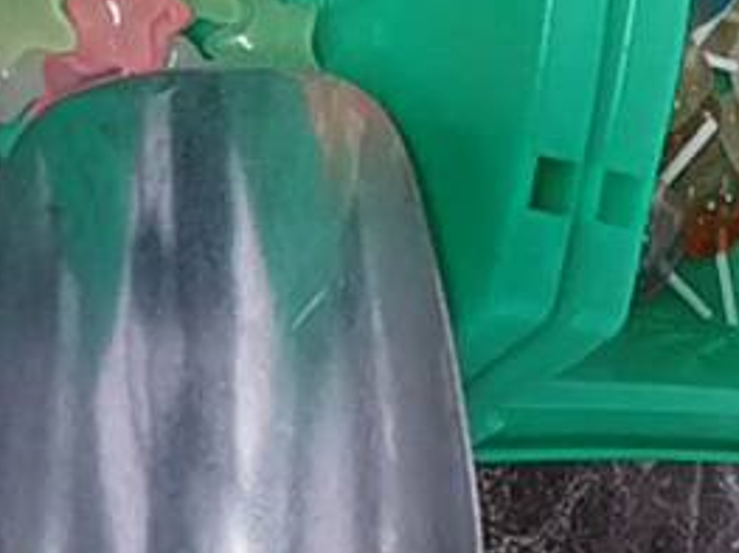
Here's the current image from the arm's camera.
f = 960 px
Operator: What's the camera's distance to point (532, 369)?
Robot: Maybe 0.138 metres.
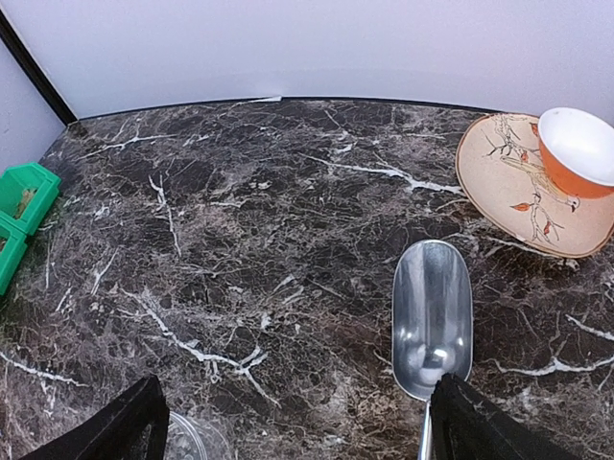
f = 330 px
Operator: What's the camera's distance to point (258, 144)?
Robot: Maybe 0.427 metres.
